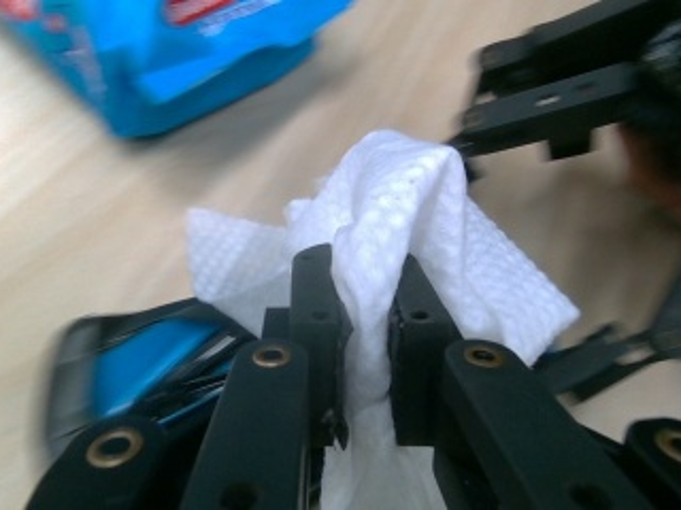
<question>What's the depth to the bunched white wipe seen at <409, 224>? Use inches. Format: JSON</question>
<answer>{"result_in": 3.8}</answer>
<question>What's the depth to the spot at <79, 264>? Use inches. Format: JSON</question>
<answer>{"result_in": 6.1}</answer>
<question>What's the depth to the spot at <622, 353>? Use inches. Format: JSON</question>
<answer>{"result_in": 5.0}</answer>
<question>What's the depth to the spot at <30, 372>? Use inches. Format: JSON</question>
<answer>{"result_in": 5.2}</answer>
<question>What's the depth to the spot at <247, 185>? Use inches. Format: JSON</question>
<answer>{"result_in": 7.3}</answer>
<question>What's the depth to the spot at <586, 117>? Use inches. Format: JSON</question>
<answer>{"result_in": 5.8}</answer>
